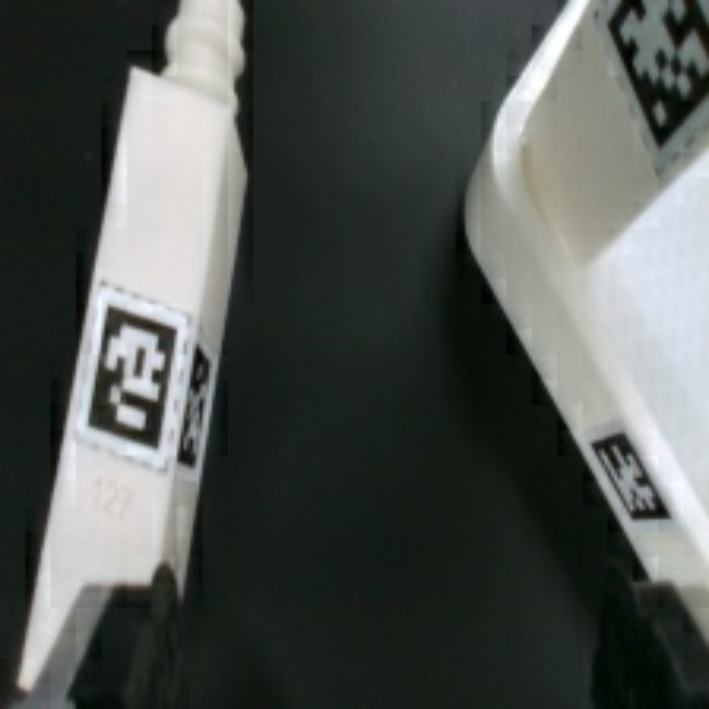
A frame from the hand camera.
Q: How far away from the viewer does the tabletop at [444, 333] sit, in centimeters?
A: The depth is 17.7 centimeters.
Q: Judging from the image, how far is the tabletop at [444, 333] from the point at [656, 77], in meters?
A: I'd say 0.080 meters.
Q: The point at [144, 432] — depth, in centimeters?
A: Approximately 13.6 centimeters.
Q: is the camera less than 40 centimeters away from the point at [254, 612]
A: Yep.
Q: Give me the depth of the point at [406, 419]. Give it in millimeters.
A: Approximately 172 millimeters.
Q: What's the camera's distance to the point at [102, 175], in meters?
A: It's about 0.176 meters away.
